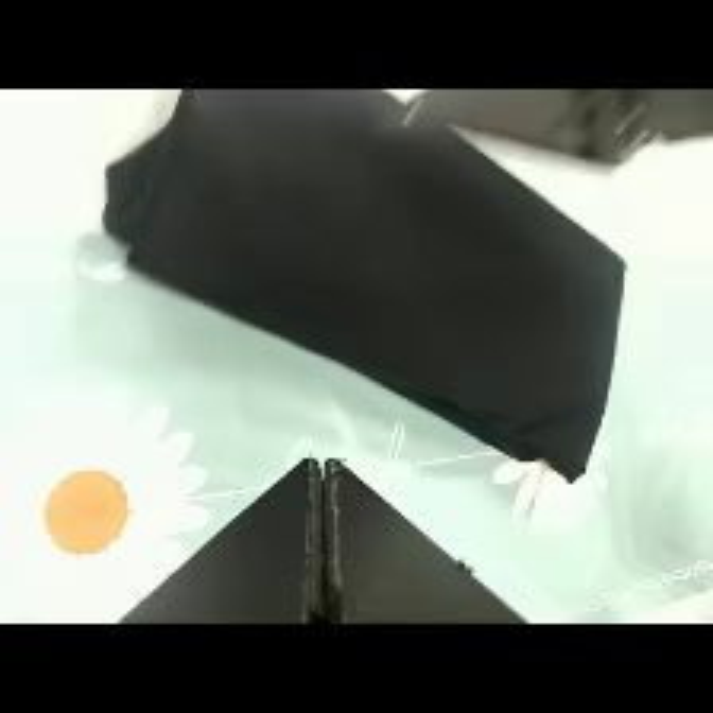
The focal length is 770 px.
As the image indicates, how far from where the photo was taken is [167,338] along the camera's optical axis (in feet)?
1.242

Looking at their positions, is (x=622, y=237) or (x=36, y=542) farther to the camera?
(x=622, y=237)

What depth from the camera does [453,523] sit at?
1.539ft

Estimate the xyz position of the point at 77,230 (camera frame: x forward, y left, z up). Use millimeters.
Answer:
(360, 120, 65)

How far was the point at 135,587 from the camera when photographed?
0.358 m

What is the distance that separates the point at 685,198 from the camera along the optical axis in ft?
2.055

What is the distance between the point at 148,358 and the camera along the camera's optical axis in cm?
37.2

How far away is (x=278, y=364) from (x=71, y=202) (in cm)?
13.1

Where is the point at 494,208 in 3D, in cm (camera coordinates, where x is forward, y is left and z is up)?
(48.9, -10.4, 10.3)

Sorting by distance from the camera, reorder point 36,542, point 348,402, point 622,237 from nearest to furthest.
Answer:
1. point 36,542
2. point 348,402
3. point 622,237

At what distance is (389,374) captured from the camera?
44.8 cm

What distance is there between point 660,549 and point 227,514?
36.3 cm

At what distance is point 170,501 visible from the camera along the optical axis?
371mm

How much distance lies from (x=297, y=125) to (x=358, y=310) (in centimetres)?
10.7

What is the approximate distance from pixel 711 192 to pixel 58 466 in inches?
22.48

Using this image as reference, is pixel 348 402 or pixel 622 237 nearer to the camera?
pixel 348 402

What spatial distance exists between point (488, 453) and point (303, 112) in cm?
23.7

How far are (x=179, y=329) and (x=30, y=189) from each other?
0.094 metres

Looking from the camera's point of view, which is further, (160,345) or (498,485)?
(498,485)

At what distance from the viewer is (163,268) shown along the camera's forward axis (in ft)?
1.245

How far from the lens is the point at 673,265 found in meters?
0.610

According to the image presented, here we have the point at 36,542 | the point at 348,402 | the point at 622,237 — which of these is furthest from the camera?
the point at 622,237

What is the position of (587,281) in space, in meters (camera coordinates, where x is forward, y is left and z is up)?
(0.532, -0.177, 0.061)
